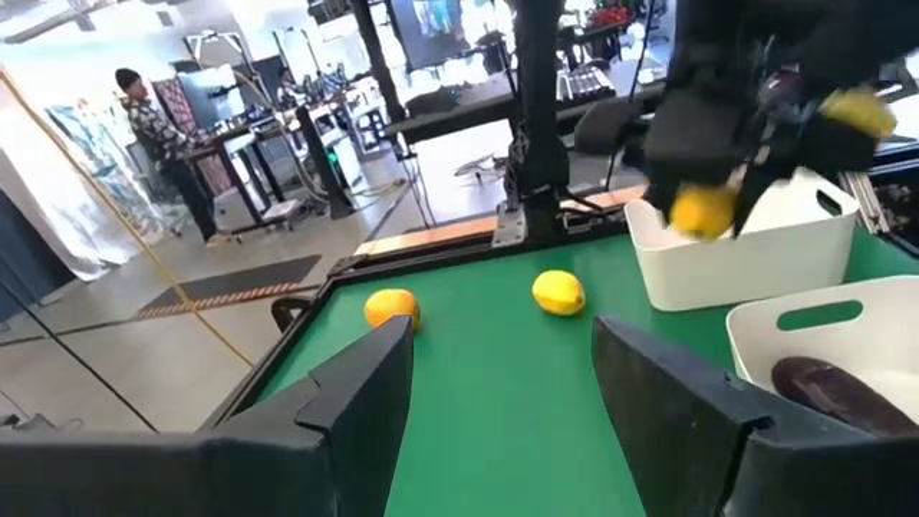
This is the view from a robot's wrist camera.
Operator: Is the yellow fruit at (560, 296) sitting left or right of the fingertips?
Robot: right
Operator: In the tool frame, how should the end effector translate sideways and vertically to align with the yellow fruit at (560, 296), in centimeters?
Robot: 9.7 cm right, then 15.6 cm down
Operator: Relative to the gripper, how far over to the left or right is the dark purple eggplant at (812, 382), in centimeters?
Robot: 22.8 cm right
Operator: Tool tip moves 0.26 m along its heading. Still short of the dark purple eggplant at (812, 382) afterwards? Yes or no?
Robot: no
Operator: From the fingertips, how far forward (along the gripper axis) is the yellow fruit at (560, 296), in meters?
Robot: 0.380 m
